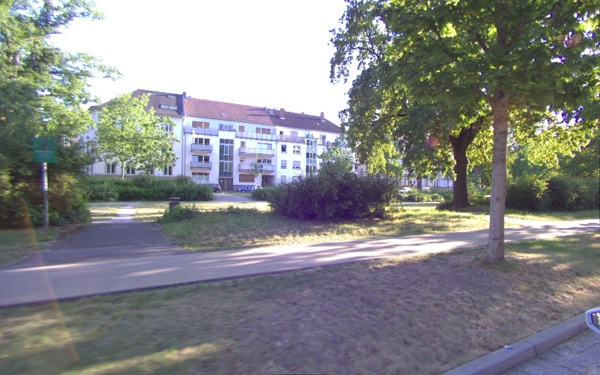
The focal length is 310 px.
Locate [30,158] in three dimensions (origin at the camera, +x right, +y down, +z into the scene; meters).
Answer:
(-5.89, -0.64, 6.67)

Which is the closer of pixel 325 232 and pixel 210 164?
pixel 325 232

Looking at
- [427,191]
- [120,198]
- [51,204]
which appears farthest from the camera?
[427,191]

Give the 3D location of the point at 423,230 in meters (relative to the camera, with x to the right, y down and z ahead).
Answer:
(3.72, 1.19, 9.45)

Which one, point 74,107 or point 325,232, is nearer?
point 325,232

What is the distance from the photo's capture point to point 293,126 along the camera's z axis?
58.8 metres

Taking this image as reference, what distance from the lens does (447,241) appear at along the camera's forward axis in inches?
292

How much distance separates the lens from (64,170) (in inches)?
308

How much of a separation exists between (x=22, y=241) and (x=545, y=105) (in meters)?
9.61

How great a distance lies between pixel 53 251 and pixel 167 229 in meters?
2.32

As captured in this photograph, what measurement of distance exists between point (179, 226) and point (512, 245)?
8047 millimetres

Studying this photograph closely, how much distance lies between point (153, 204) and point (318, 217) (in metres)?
14.8

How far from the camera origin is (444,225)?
33.8ft

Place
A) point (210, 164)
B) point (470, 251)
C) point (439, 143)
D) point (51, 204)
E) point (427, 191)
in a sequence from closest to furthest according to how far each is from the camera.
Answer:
1. point (470, 251)
2. point (51, 204)
3. point (439, 143)
4. point (427, 191)
5. point (210, 164)

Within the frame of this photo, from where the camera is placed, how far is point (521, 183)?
18.4m

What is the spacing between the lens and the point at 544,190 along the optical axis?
1911 centimetres

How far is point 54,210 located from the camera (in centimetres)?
794

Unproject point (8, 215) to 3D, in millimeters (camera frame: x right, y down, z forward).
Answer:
(-6587, 550, 6895)

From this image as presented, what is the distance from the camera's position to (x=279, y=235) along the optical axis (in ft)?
25.1

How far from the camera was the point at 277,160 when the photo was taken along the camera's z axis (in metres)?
56.5

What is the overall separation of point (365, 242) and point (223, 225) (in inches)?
150

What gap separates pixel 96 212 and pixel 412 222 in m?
14.2
